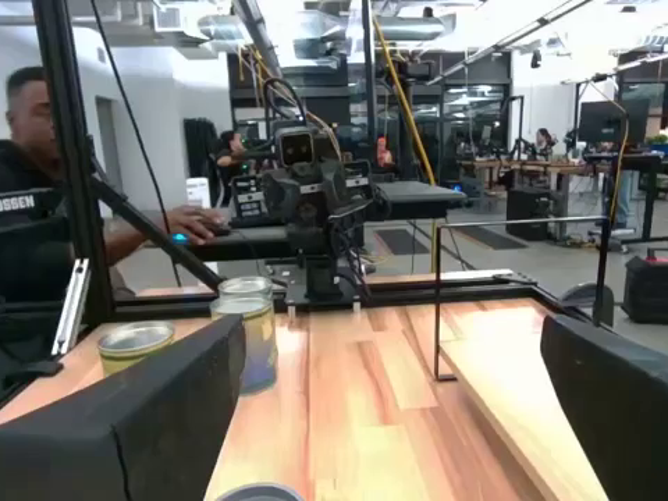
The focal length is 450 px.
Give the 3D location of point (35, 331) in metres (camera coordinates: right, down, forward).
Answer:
(-0.473, 0.130, 0.739)

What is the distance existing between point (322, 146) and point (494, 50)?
4.776 metres

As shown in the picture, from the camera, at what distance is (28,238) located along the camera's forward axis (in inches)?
29.80

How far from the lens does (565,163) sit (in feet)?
13.570

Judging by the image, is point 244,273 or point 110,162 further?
point 110,162

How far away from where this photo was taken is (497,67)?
15.567 ft

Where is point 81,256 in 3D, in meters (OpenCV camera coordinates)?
(-0.382, 0.010, 0.705)

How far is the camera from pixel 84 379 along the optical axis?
55.4cm

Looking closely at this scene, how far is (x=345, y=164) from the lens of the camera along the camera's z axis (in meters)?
0.628

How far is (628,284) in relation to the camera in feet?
8.163

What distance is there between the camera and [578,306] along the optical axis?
66.1 centimetres

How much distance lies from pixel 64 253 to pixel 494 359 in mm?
703

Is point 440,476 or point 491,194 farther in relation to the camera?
point 491,194

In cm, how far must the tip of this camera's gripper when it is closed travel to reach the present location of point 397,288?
70.3

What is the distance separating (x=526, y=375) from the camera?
1.409ft

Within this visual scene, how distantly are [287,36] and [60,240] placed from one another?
4473mm

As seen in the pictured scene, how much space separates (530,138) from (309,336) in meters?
4.941

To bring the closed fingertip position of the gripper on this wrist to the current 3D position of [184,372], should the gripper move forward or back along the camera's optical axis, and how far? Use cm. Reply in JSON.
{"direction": "back", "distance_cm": 3.2}

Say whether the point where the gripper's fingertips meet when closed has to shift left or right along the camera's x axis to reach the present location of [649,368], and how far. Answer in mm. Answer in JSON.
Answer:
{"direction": "right", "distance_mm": 37}

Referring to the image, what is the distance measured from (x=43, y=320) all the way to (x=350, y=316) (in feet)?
1.579

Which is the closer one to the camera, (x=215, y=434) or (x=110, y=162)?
(x=215, y=434)

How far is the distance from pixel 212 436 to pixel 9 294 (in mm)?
870

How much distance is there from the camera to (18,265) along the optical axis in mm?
770

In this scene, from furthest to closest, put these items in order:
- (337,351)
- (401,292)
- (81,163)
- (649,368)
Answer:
1. (401,292)
2. (81,163)
3. (337,351)
4. (649,368)

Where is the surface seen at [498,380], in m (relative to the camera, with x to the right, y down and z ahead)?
(0.158, 0.125, 0.423)

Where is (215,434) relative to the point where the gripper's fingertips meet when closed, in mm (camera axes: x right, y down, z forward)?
(-40, 17, -20)

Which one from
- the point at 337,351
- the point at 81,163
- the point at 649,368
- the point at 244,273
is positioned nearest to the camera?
the point at 649,368
